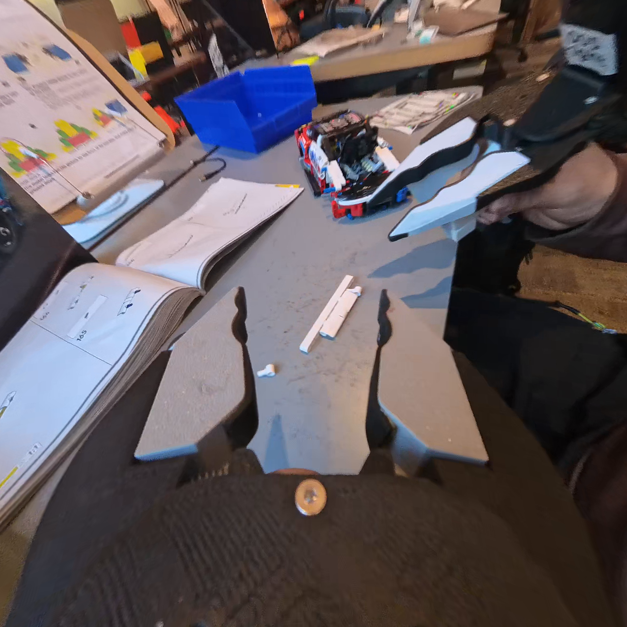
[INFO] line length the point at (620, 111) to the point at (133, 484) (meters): 0.336
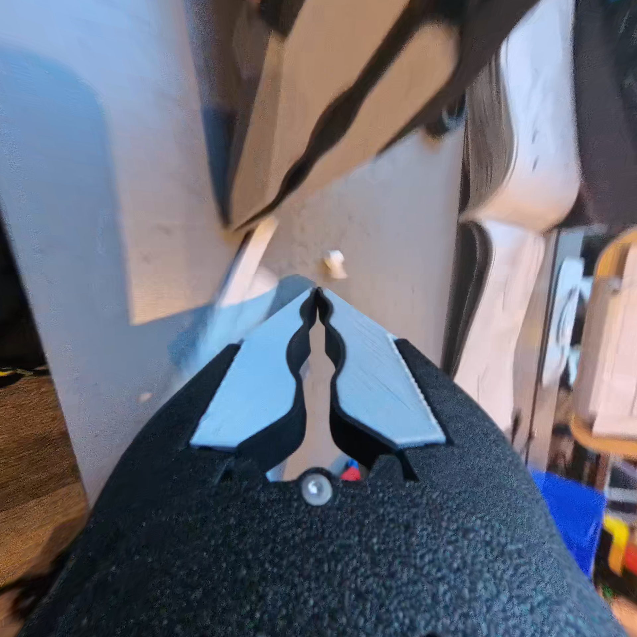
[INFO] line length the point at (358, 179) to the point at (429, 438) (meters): 0.149
